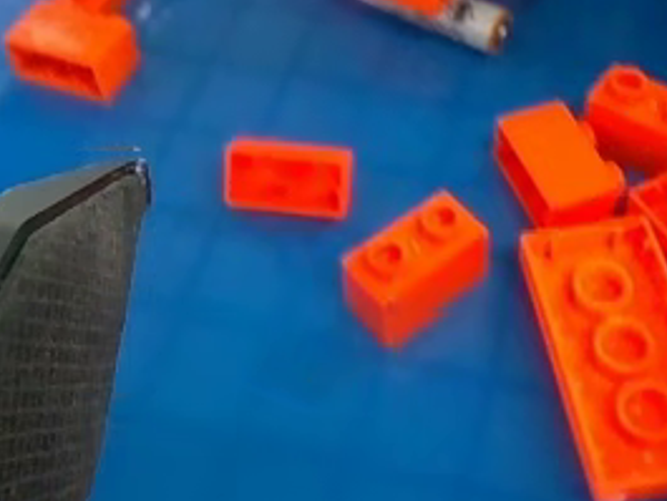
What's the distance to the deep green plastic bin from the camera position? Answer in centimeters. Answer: No deep green plastic bin in this image
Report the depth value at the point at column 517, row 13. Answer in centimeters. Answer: 27.6 cm
